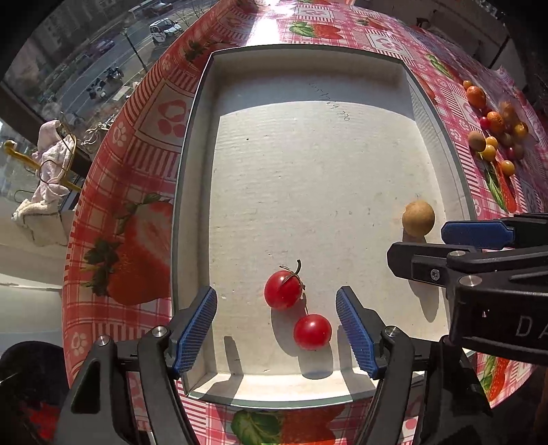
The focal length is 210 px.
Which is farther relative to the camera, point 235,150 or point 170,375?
point 235,150

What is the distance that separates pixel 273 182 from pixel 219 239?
0.06 m

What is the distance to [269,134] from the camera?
0.16 meters

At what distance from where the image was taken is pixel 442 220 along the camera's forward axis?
0.14m

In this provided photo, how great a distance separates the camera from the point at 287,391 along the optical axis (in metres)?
0.10

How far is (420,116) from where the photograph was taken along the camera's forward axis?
0.15 meters

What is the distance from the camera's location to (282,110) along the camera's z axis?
0.16 m

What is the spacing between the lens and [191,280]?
0.13 metres

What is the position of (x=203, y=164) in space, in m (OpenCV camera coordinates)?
(-0.057, -0.055, 0.154)

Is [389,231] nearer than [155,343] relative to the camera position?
No

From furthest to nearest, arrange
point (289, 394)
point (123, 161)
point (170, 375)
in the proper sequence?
1. point (123, 161)
2. point (289, 394)
3. point (170, 375)

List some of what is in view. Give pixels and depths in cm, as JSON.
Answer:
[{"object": "white cardboard box", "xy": [308, 86], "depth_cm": 17.0}, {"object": "tan longan", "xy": [419, 219], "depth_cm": 11.8}]

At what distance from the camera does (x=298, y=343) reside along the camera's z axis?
11.2cm

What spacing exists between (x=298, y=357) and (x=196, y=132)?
0.18m

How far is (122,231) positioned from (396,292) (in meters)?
0.20

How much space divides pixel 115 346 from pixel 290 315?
0.10 meters

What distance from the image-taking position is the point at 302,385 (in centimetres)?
11.0

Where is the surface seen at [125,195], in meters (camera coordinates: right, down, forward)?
(-0.114, -0.029, 0.129)
